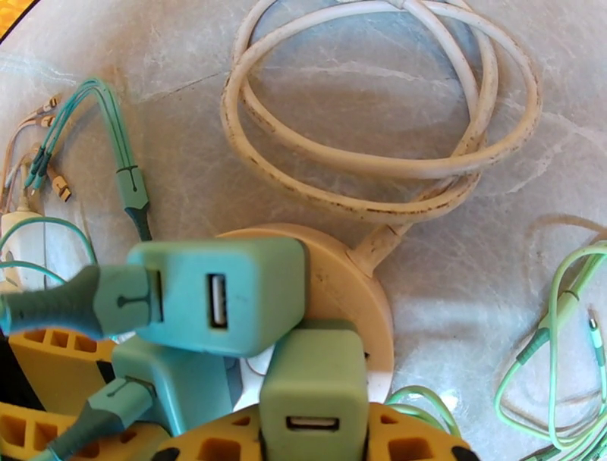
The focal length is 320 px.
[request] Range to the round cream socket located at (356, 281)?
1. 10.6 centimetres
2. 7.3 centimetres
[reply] 1
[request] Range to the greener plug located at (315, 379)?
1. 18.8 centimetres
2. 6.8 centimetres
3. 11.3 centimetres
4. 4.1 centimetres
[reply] 2
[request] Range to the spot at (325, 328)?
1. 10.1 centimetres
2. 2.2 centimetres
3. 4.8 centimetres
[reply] 1
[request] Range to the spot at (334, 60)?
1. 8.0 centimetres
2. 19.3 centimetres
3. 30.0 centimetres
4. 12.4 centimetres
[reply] 4
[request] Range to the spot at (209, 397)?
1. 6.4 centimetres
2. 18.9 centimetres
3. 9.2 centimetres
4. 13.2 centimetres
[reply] 3
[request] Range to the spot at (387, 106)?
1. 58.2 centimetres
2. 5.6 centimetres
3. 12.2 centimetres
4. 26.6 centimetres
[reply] 3
